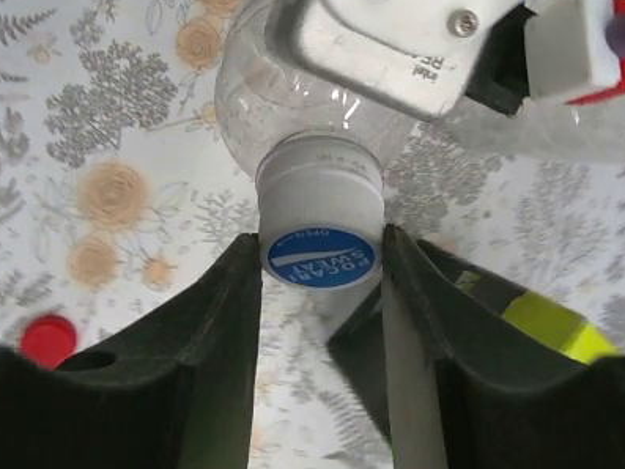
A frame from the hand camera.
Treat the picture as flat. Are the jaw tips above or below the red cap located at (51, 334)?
above
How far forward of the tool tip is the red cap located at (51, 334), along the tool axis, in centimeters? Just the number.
7.4
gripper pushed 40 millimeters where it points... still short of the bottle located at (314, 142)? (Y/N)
N
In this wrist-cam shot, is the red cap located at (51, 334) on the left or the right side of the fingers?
left
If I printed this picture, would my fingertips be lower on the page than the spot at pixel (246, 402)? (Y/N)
N
